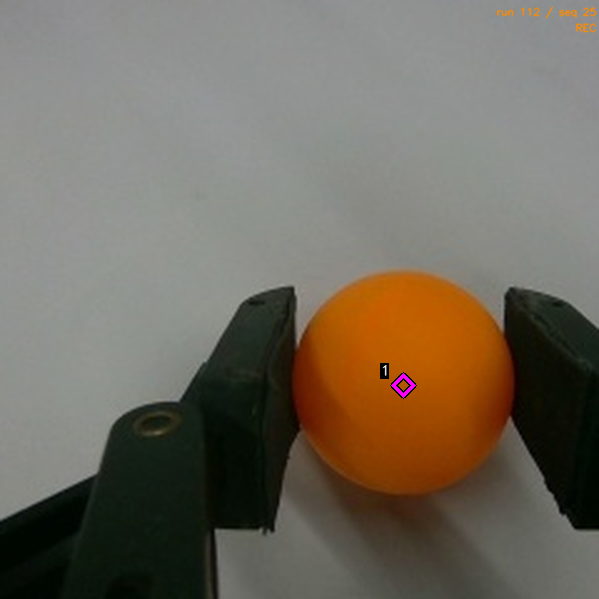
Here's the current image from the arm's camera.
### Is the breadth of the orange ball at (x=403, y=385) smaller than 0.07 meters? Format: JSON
{"result": true}

